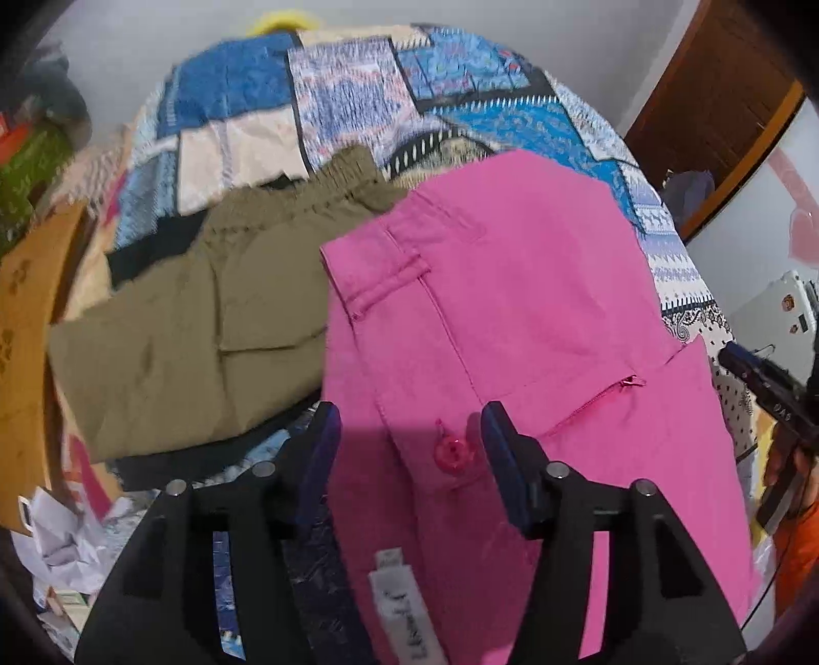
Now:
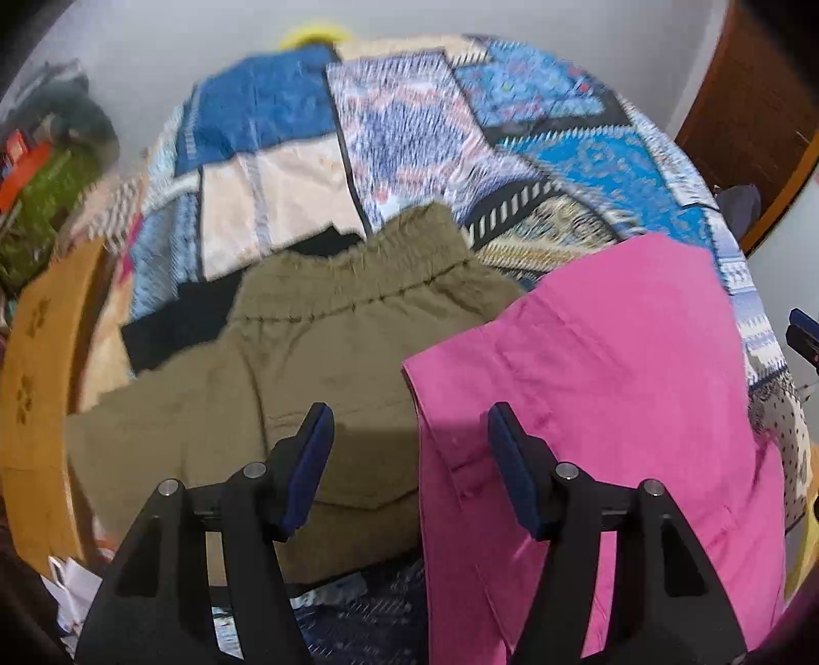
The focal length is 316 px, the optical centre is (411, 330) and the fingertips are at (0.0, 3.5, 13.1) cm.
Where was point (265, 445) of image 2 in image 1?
[218, 319]
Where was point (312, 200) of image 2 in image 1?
[269, 156]
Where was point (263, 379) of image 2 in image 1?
[221, 273]
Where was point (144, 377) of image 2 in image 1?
[123, 289]
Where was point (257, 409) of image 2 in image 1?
[215, 295]
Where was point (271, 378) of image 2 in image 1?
[228, 271]
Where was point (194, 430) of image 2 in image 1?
[162, 318]
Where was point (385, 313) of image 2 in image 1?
[315, 218]
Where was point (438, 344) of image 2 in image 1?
[348, 233]
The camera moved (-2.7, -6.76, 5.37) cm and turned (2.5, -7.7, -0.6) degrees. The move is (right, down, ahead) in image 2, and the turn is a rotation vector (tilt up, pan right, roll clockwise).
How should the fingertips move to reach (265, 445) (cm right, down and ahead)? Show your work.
Match in image 1: (218, 319)
Lens distortion: too large to triangulate
Depth by eye ≈ 15.9 cm
Right of the camera ≈ -8.4 cm
Down from the camera ≈ 6.6 cm
From the fingertips = (right, down, depth) - fingertips = (-8.4, 6.6, 15.9) - (0.0, 3.5, 13.1) = (-8.4, 3.1, 2.8) cm
Would closing now pinch that exact spot? no
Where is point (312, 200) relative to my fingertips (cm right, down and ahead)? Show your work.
Match in image 1: (269, 156)
Lens distortion: too large to triangulate
Depth by eye ≈ 28.9 cm
Right of the camera ≈ -10.0 cm
Down from the camera ≈ -13.1 cm
From the fingertips = (right, down, depth) - fingertips = (-10.0, -13.1, 28.9) - (0.0, 3.5, 13.1) = (-10.0, -16.6, 15.8) cm
Would closing now pinch that exact spot? no
